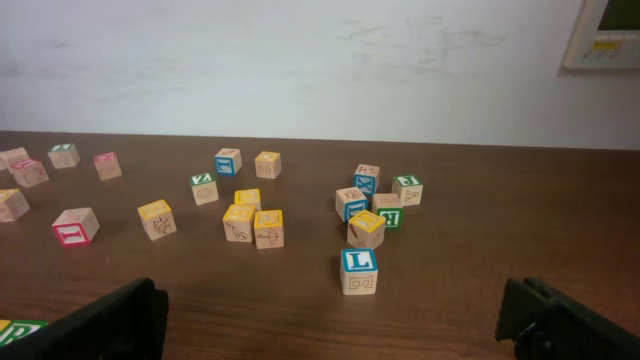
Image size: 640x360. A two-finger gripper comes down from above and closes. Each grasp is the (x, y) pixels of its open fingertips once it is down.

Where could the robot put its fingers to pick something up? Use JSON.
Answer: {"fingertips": [[250, 171], [281, 176]]}

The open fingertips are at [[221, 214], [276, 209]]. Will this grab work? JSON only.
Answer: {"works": true}

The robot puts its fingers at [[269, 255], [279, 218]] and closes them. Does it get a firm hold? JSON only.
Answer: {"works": true}

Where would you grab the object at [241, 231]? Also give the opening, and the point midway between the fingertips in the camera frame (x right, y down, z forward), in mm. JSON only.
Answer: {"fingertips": [[221, 225], [293, 230]], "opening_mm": 87, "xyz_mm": [-71, 58, 383]}

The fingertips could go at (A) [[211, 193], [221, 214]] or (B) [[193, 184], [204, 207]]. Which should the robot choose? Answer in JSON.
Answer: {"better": "B", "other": "finger_hits_object"}

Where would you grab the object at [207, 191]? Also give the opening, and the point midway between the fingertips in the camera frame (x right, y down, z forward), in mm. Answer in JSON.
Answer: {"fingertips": [[181, 198], [227, 193]], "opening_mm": 61, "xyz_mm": [-154, 23, 445]}

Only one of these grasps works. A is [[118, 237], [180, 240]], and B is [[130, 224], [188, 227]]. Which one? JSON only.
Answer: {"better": "B", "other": "slips"}

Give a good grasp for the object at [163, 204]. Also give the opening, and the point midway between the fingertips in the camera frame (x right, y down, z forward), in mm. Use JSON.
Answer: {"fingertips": [[135, 233], [181, 217]], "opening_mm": 53, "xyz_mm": [-190, 56, 389]}

